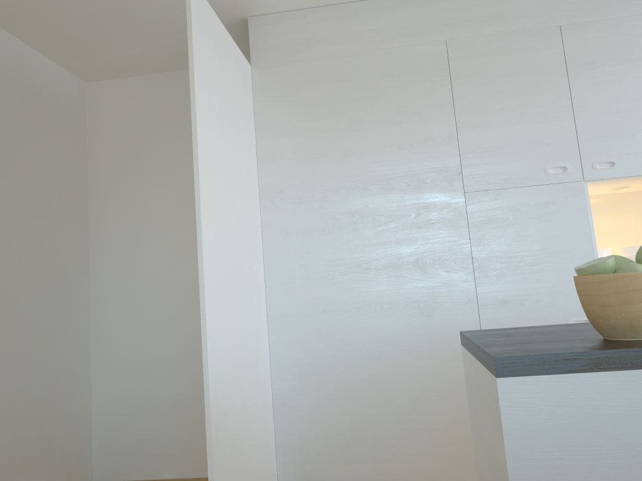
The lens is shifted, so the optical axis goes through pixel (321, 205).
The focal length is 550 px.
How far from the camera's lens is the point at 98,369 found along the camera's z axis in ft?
12.1

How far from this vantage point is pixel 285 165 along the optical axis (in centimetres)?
307

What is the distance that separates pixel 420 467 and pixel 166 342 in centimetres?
179

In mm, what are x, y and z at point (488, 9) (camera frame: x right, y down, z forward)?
(913, -1071, 3033)

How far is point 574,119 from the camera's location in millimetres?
2897

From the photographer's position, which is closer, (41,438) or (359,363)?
(359,363)

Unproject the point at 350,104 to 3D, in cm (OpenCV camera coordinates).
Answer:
(16, -56, 306)

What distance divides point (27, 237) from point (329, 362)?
1.86 metres

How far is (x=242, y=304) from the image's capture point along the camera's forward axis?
253cm

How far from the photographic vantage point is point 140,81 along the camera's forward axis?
12.9ft

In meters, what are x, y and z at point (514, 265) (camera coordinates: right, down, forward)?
(0.99, 0.31, 2.83)

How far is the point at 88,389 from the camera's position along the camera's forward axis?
362cm

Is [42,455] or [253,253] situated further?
[42,455]

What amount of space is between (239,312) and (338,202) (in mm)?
863

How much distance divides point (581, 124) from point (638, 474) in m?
2.21

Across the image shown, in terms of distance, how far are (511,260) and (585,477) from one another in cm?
188

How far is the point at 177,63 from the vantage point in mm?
3777

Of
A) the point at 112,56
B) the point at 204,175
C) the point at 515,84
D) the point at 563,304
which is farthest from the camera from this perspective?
the point at 112,56

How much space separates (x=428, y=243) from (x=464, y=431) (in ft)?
3.11

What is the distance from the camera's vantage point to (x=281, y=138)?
122 inches

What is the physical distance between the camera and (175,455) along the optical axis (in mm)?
3529

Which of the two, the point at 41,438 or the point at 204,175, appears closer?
the point at 204,175

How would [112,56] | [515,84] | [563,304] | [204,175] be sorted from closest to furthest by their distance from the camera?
1. [204,175]
2. [563,304]
3. [515,84]
4. [112,56]
